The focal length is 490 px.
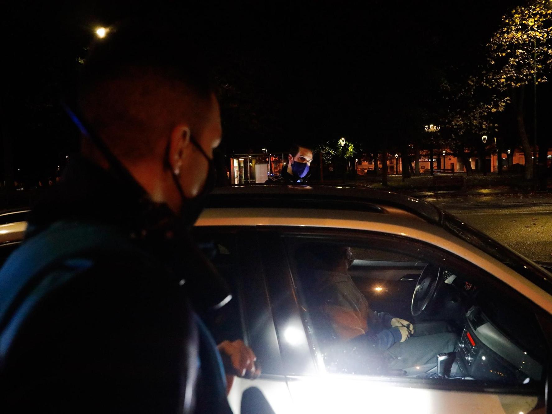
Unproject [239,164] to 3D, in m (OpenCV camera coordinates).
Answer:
(-1.54, -1.79, 20.52)

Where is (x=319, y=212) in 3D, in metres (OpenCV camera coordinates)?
(0.18, 0.02, 2.00)

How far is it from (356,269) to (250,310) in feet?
8.50

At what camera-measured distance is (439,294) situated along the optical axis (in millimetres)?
3303

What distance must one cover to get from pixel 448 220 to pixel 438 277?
1004 millimetres

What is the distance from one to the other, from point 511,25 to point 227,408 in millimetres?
21471

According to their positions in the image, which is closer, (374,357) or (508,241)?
(374,357)

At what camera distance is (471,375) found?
7.83 feet

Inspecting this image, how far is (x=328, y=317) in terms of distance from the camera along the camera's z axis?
2616 mm

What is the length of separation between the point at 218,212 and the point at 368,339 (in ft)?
4.01

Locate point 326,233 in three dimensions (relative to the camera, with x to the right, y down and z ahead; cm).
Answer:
(20, 10, 191)

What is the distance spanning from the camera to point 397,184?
112 ft

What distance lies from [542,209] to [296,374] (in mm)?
15302

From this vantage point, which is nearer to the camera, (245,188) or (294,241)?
(294,241)

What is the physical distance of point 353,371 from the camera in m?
2.20

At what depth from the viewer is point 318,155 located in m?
28.5

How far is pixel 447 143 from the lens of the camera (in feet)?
160

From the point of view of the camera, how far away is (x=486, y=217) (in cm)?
1311

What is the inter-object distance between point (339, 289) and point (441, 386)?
1.14 metres

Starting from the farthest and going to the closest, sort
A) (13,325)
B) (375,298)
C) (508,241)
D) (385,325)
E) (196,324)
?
(508,241) > (375,298) > (385,325) > (196,324) > (13,325)

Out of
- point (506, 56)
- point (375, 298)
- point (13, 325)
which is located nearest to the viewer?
point (13, 325)

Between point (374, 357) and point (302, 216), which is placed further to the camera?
point (374, 357)

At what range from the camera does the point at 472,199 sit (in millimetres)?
19481
